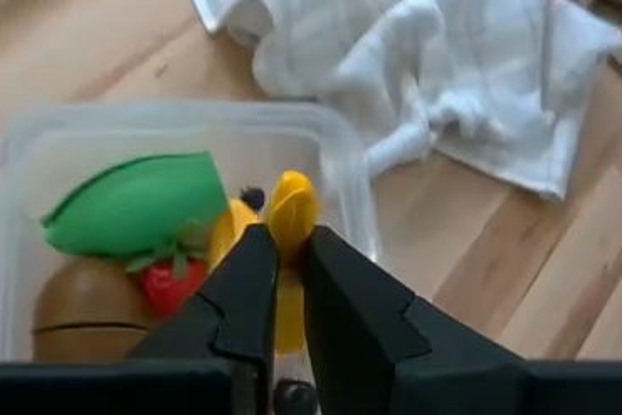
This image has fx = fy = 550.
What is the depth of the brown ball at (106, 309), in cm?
24.6
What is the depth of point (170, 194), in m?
0.262
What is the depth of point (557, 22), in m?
0.375
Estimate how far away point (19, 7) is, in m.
0.341
